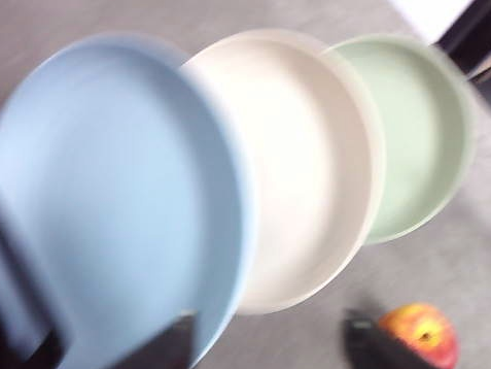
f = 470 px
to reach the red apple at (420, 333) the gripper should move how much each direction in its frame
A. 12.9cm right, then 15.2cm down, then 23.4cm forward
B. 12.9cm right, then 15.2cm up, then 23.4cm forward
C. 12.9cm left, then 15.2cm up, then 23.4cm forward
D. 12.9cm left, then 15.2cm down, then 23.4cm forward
A. 12.9cm right, then 15.2cm down, then 23.4cm forward
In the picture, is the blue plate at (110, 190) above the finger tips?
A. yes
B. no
A. yes
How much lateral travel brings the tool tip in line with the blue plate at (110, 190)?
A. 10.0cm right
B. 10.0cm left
B. 10.0cm left
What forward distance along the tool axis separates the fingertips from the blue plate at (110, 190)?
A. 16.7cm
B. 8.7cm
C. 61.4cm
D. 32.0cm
A. 16.7cm
